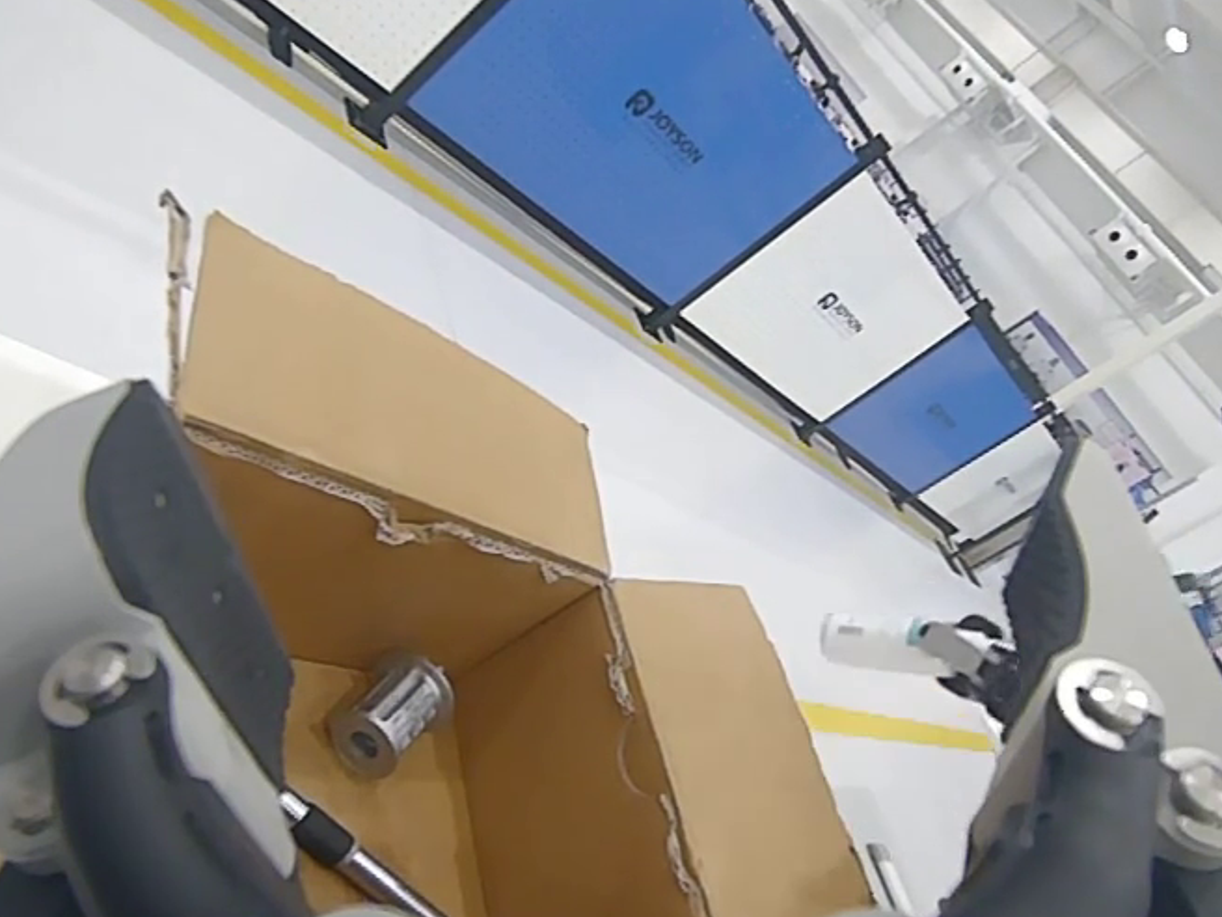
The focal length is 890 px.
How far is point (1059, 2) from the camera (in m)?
8.951
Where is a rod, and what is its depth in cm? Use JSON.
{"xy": [354, 863], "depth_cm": 47.9}
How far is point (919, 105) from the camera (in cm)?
835.6
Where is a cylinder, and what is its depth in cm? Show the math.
Position in the image: (386, 714)
Edge pixels: (344, 762), (439, 667)
Size in pixels = sqrt((439 - 344)^2 + (762 - 667)^2) = 134 px
Real size: about 7.6 cm
Distance = focal length * real size / size in pixels = 890 * 7.6 / 134 = 50.5 cm
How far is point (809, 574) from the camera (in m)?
3.500
